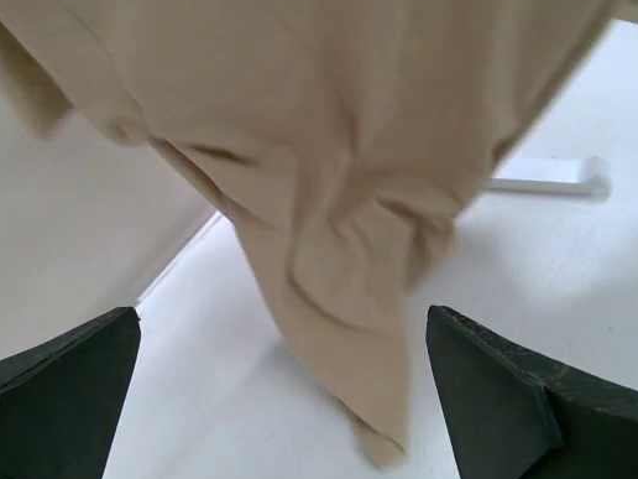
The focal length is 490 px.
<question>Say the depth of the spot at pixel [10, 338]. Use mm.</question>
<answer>The spot at pixel [10, 338] sits about 549 millimetres away.</answer>
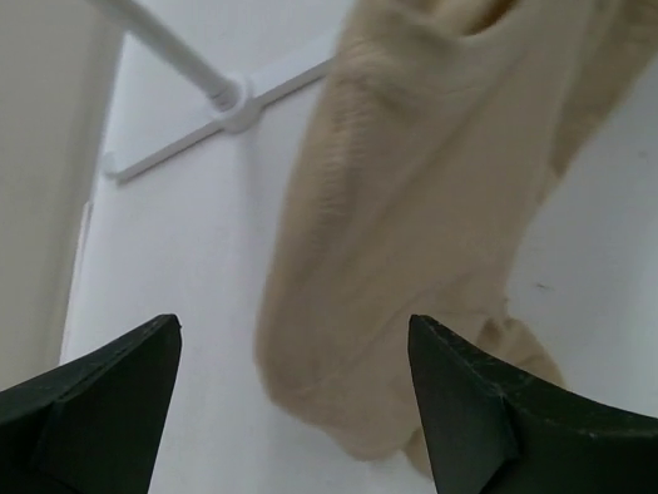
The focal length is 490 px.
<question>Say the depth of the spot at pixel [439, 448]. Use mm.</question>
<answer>The spot at pixel [439, 448] sits about 116 millimetres away.</answer>
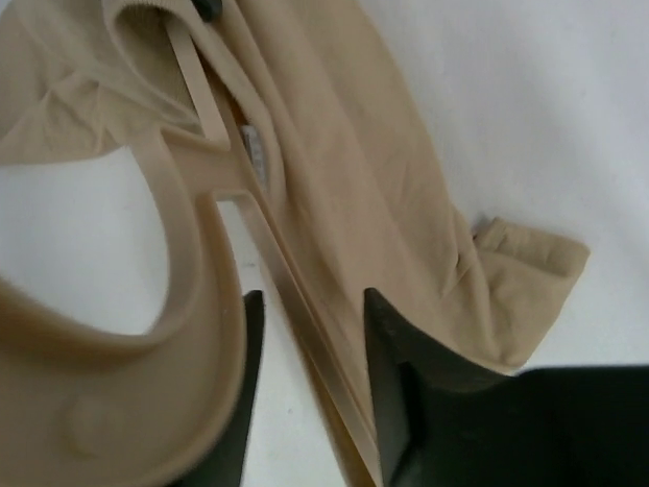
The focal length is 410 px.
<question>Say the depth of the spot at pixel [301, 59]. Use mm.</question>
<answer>The spot at pixel [301, 59] sits about 261 millimetres away.</answer>
